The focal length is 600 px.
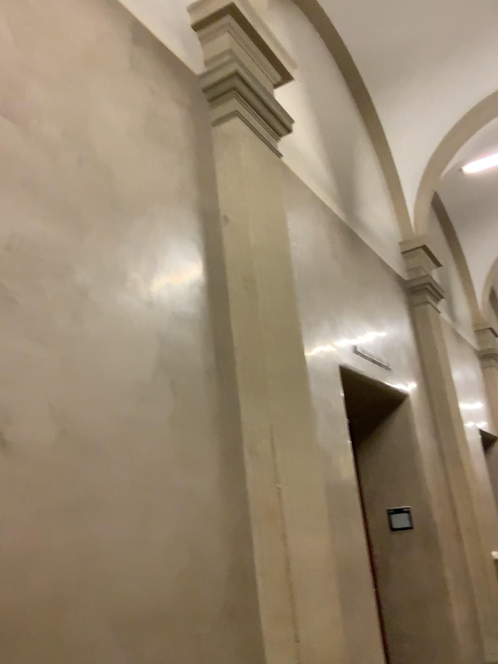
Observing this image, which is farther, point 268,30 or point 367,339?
point 367,339

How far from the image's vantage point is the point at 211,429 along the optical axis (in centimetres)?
289

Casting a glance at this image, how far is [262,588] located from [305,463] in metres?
0.61

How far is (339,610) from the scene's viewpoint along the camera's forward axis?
11.5 feet

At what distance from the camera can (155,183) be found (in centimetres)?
296

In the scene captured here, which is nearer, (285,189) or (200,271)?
(200,271)

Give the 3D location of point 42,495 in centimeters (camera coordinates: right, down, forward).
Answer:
(-66, 52, 192)

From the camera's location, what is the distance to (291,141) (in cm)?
474

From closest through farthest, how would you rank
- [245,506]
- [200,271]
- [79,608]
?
[79,608] < [245,506] < [200,271]

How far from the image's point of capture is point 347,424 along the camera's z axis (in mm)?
4397

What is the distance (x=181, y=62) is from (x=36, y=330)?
7.13 ft

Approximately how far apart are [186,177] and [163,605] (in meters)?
2.10

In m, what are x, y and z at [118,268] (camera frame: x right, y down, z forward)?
(-0.55, -0.27, 2.54)

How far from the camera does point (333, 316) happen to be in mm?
4796

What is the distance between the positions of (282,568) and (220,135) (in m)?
2.45

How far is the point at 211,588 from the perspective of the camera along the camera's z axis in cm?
258

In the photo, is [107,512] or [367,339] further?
[367,339]

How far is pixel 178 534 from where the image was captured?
8.12 ft

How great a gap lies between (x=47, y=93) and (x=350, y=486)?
9.58ft

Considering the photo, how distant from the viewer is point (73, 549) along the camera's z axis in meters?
1.98

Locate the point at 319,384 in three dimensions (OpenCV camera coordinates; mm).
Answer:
(503, 374, 4285)

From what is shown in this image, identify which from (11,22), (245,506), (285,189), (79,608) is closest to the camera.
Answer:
(79,608)

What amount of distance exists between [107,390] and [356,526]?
222 centimetres
